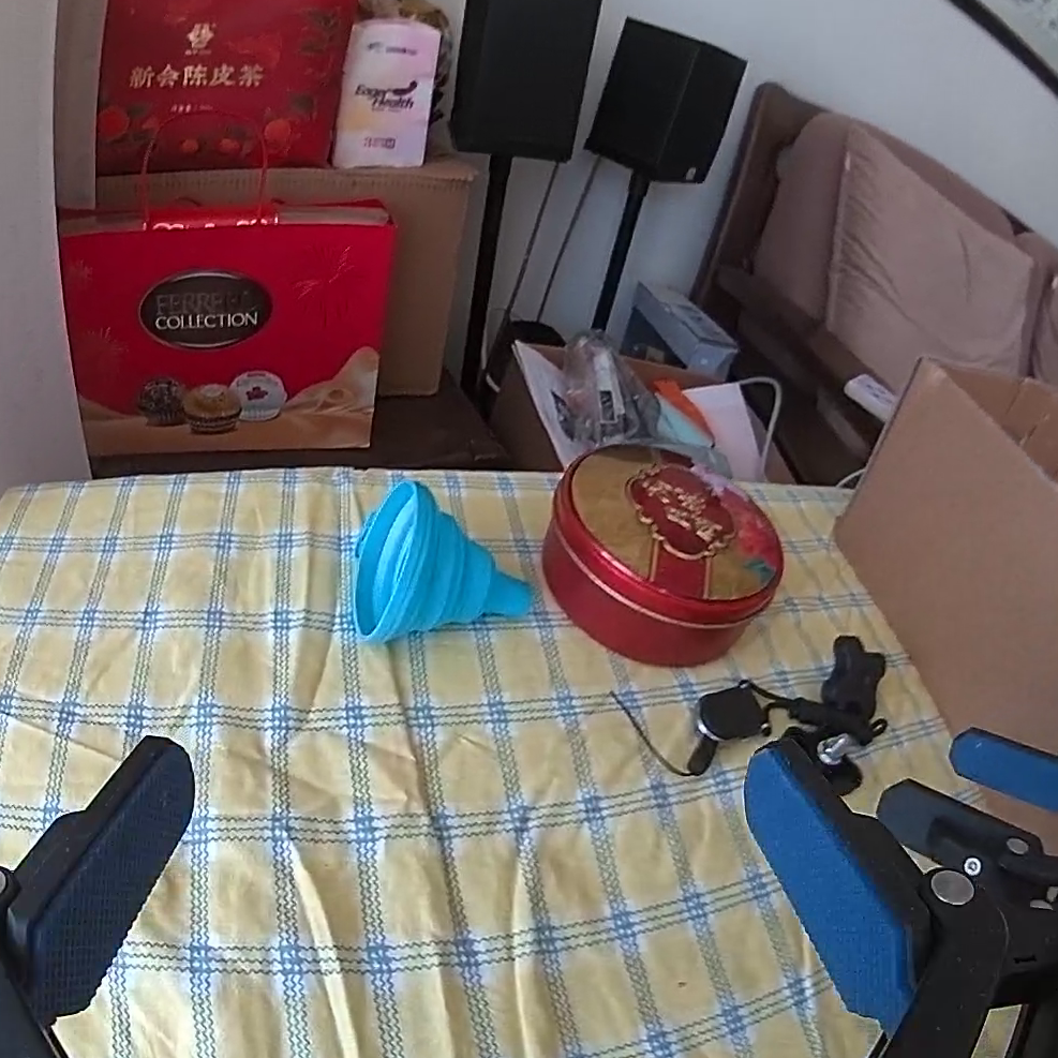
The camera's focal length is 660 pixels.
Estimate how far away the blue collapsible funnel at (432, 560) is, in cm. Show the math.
True span ≈ 5.9 cm
Opposite edges: (418, 481), (445, 628)
Span in the image = √((445 - 418)² + (628 - 481)²) = 149 px
Depth = focal length · true span / span in the image = 660 · 5.9 / 149 = 26.1 cm
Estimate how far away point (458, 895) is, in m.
0.202
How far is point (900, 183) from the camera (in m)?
0.747
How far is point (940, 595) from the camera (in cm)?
29.7
